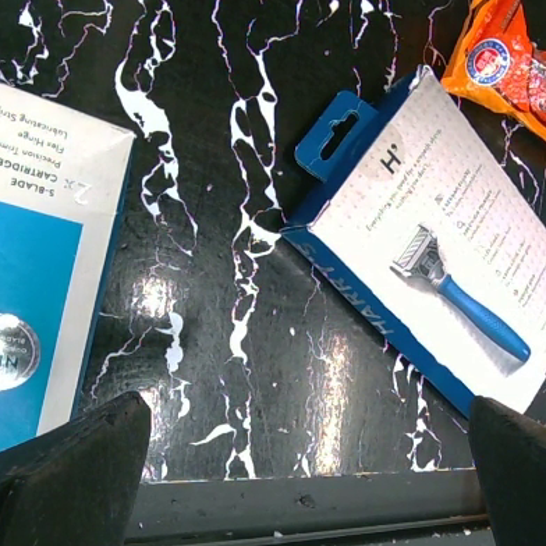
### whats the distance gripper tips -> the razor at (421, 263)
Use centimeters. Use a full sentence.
From the end effector fingertips to the razor at (421, 263) it is 16.0cm.

